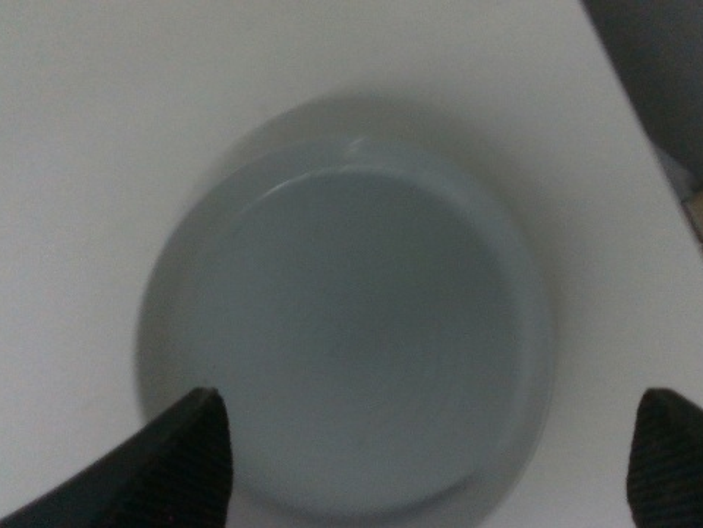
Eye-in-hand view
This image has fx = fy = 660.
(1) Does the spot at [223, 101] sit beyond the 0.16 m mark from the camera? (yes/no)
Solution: yes
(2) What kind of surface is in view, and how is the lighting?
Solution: It is a plain, pale, flat surface in dim light.
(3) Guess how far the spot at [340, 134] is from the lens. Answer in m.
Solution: 0.303 m
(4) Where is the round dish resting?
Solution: On the pale flat surface
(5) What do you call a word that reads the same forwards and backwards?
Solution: A palindrome
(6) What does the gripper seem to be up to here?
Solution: It seems to be positioned over a round dish, perhaps to pick it up or put something in it.
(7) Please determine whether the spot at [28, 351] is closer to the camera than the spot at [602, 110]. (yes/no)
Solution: no
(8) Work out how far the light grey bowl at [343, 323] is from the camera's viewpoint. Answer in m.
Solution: 0.298 m
